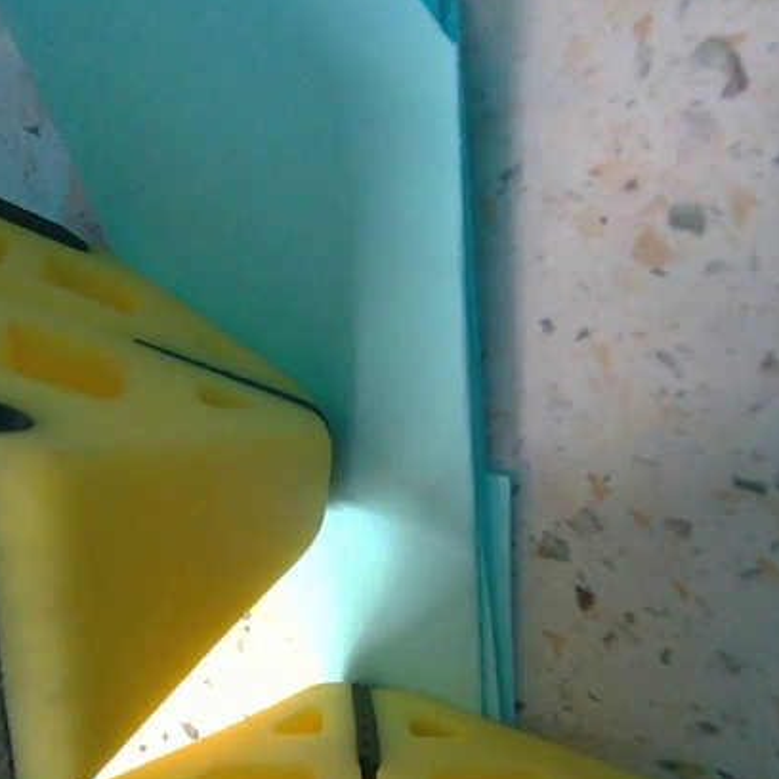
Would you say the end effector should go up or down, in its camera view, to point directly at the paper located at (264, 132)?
up
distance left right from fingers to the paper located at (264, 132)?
left 1.1 cm
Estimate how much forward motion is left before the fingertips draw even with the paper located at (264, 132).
about 1.2 cm
